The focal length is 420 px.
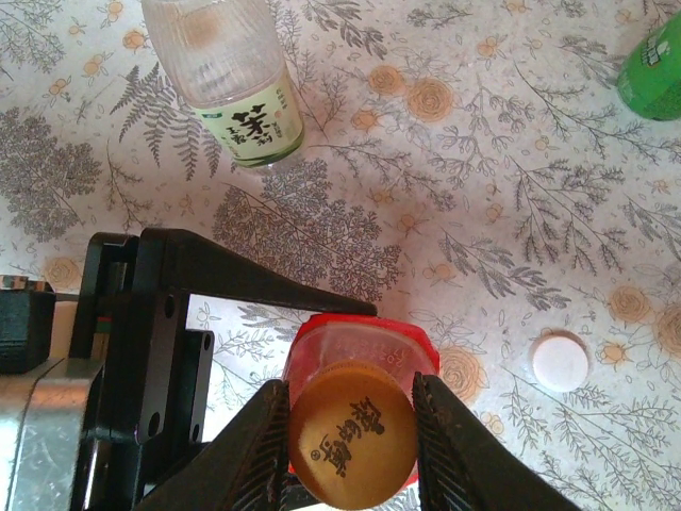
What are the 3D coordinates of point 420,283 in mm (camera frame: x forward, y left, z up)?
(317, -60, -18)

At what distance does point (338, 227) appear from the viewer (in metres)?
0.328

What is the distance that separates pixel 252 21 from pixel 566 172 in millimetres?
259

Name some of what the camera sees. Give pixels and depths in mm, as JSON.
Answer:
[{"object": "orange cap", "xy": [351, 431], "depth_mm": 88}, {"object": "green label", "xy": [253, 126], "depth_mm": 250}, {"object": "loose white cap", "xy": [560, 360], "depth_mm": 292}]

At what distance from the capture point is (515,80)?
0.340 metres

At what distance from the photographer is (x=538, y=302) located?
310mm

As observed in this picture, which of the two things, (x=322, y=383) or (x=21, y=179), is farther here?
(x=21, y=179)

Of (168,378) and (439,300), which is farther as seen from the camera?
(439,300)

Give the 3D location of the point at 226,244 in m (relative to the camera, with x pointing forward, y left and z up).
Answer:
(0.331, 0.093, 0.012)

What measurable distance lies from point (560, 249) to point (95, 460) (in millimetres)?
316

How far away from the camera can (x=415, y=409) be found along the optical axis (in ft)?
0.305

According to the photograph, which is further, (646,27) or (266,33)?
(646,27)

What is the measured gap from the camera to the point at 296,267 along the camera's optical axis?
325 millimetres

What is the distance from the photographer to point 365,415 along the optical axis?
89 mm

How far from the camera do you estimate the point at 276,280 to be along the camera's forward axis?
148 mm

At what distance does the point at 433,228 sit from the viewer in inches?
12.75

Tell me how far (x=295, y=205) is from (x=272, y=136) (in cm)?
7.3

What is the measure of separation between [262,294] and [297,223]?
7.47 inches
